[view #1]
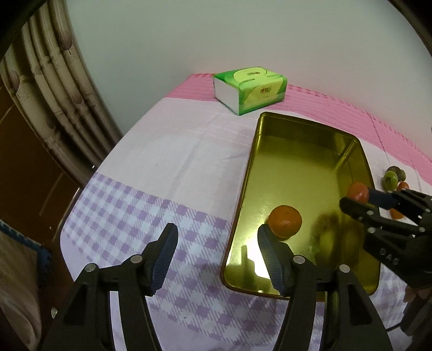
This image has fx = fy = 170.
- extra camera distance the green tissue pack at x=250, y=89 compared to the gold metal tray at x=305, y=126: 0.040m
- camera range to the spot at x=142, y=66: 0.479m
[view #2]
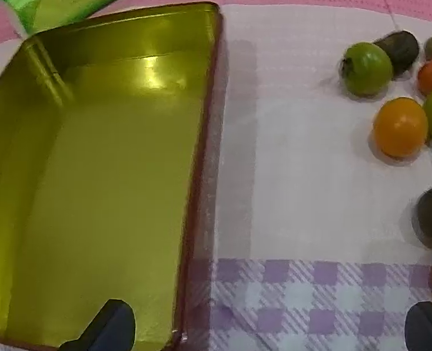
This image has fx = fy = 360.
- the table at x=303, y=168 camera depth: 0.211m
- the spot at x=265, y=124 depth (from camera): 0.234m
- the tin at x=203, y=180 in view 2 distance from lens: 0.171m
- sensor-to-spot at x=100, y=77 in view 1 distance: 0.575m
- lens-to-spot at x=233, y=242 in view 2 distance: 0.193m
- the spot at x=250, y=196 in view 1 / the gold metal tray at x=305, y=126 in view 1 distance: 0.143m
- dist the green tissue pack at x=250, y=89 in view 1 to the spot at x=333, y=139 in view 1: 0.168m
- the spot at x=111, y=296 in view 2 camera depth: 0.187m
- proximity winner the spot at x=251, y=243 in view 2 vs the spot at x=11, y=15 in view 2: the spot at x=251, y=243 in view 2
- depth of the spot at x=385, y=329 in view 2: 0.152m
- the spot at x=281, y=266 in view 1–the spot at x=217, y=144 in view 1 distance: 0.219m
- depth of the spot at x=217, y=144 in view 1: 0.262m
